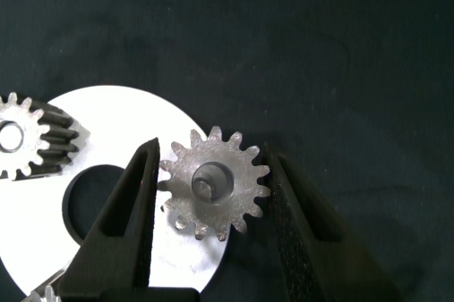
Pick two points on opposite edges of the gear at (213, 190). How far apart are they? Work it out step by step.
Real span ≈ 4.0 cm
Opposite edges: (211, 130), (216, 233)
Apparent span = √((216 − 211)² + (233 − 130)²) = 103 px
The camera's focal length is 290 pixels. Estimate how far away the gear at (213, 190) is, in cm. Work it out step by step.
Distance = focal length × real span ÷ apparent span = 290 × 4.0 ÷ 103 = 11.3 cm
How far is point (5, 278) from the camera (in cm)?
17.4
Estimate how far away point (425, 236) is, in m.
0.159
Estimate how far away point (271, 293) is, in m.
0.164
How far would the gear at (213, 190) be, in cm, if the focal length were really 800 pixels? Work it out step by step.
Distance = focal length × real span ÷ apparent span = 800 × 4.0 ÷ 103 = 31.1 cm
